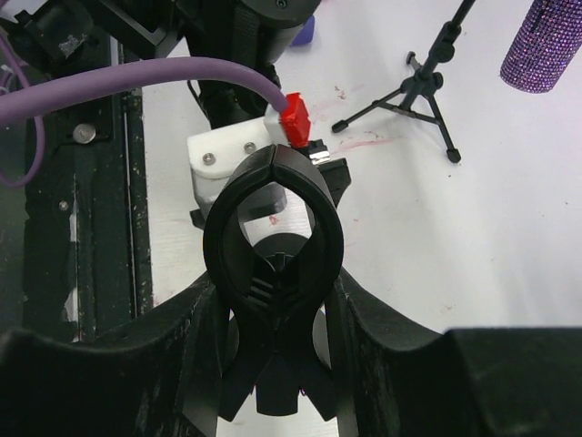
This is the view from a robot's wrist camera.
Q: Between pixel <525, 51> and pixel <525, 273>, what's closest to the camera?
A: Pixel <525, 51>.
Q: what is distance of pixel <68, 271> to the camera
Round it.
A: Around 43 centimetres.
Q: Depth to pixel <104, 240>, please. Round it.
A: Around 45 centimetres.
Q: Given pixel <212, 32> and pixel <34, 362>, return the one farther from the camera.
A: Pixel <212, 32>.
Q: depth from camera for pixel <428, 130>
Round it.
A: Around 51 centimetres.
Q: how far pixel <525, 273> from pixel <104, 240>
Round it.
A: Around 54 centimetres.
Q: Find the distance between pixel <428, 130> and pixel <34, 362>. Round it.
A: Around 55 centimetres.
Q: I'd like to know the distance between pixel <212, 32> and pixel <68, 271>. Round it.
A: Around 37 centimetres.
